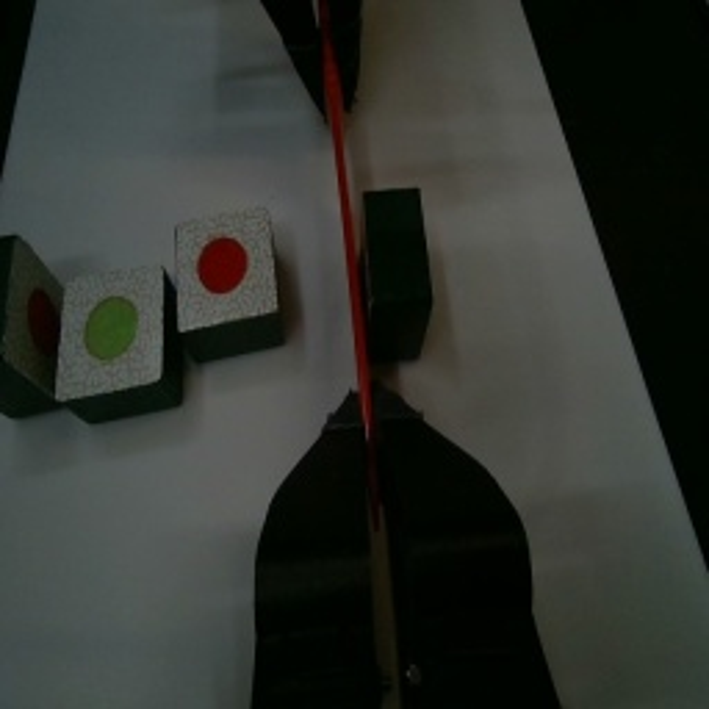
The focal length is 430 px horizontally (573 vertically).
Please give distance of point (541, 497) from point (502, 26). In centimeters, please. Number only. 15.7
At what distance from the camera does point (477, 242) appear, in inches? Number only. 6.3
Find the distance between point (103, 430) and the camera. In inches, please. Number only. 5.6
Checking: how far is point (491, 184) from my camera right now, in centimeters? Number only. 16.7
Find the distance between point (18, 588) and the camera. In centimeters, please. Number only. 12.8
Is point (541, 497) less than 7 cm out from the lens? Nope
